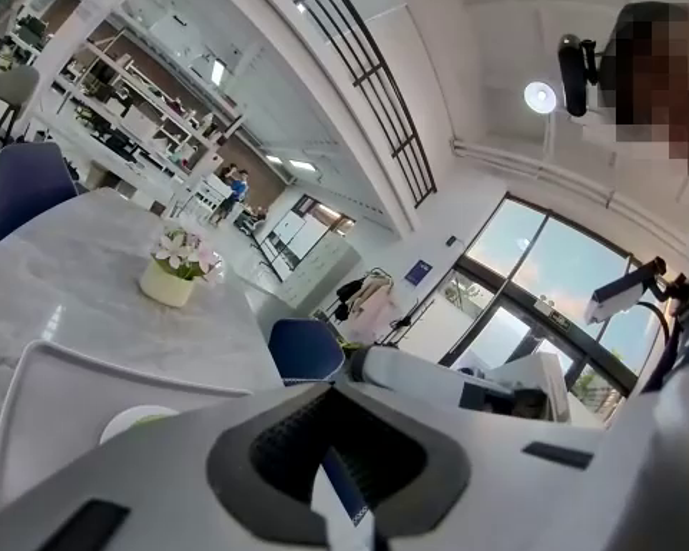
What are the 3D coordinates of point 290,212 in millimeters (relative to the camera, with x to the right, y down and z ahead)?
(-1557, -1832, 6006)

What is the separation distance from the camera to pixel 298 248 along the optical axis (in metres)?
5.469

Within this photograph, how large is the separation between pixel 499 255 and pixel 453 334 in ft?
5.085

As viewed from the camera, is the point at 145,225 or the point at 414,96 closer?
the point at 145,225

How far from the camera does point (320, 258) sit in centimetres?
442.0

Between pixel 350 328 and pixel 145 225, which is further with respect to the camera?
pixel 350 328

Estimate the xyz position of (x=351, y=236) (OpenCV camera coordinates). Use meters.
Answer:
(0.163, -0.866, 4.798)

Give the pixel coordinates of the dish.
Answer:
[135, 422]

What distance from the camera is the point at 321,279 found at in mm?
4111

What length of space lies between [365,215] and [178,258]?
459.6 cm

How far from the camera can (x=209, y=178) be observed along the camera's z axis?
433.5cm

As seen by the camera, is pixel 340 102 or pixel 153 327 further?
pixel 340 102

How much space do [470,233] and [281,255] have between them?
4.433 metres

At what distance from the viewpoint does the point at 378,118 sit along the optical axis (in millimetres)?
2890

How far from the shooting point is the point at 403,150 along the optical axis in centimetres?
344.1

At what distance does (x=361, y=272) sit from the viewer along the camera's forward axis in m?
4.179

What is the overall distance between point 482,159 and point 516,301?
9.686ft

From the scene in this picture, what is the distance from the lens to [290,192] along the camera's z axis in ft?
19.851
